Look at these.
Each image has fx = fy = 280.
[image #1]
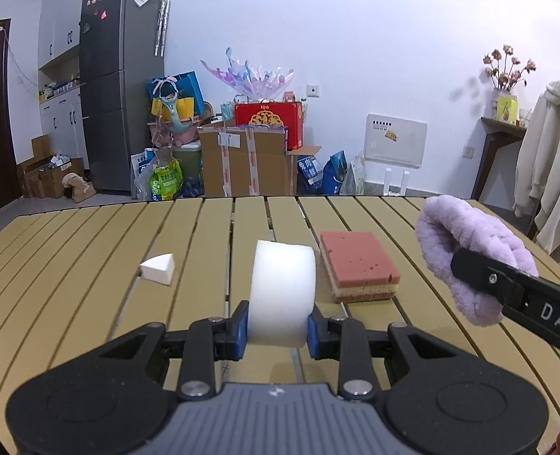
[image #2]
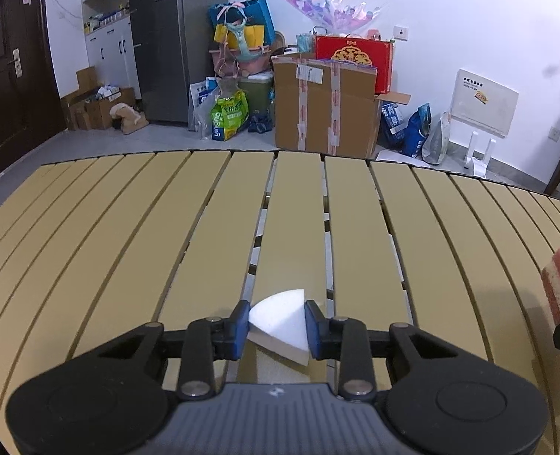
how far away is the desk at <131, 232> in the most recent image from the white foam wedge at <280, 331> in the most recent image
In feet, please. 0.6 ft
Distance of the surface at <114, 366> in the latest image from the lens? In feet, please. 0.2 ft
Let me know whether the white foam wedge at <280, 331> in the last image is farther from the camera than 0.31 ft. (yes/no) Yes
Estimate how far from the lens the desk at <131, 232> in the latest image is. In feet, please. 0.8 ft
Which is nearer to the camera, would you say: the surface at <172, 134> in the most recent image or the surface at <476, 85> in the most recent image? The surface at <476, 85> in the most recent image
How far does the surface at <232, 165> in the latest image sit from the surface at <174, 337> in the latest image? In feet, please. 0.9 ft
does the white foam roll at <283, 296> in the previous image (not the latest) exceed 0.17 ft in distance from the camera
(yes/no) Yes
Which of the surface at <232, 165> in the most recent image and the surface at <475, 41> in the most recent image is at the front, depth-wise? The surface at <232, 165> in the most recent image
